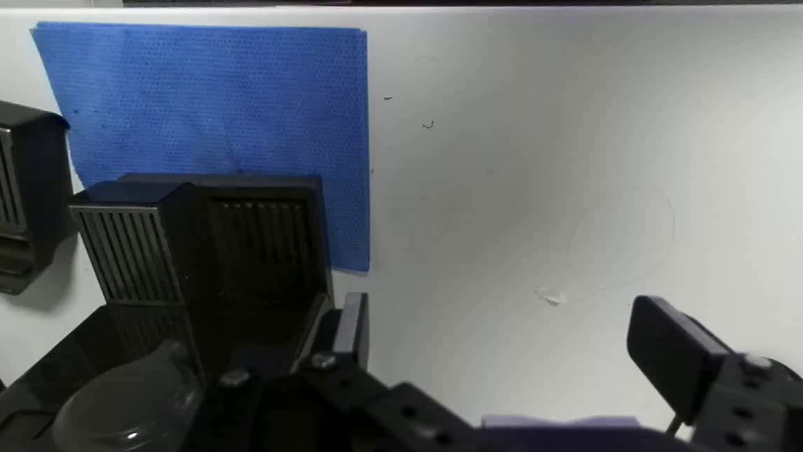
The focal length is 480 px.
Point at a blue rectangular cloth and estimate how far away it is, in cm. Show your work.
Location: (220, 98)
Opposite edges: (69, 144), (368, 150)
Size in pixels = sqrt((368 - 69)**2 + (150 - 144)**2) = 299 px
Real size ~ 25.9 cm
Distance from the camera = focal length * real size / size in pixels = 480 * 25.9 / 299 = 41.6 cm
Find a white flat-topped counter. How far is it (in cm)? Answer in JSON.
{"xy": [493, 176], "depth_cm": 38.5}
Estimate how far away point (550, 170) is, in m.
0.38
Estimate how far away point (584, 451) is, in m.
0.08
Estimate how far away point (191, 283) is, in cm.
38.8
